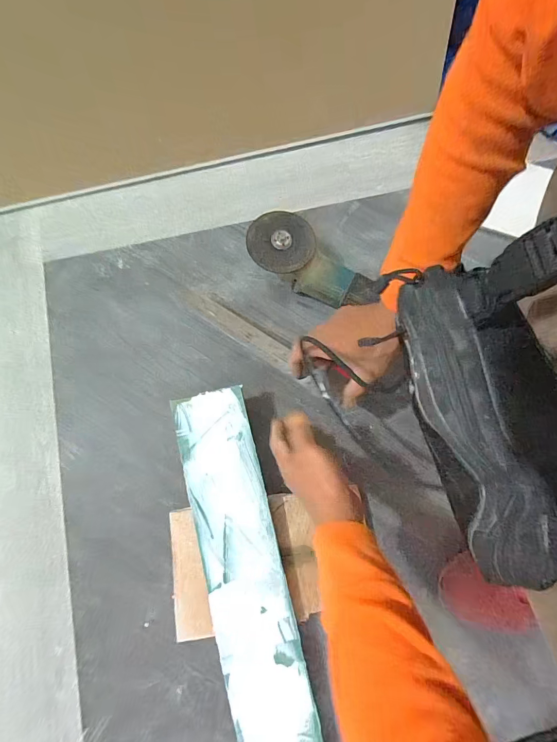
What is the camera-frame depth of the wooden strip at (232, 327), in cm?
49.2
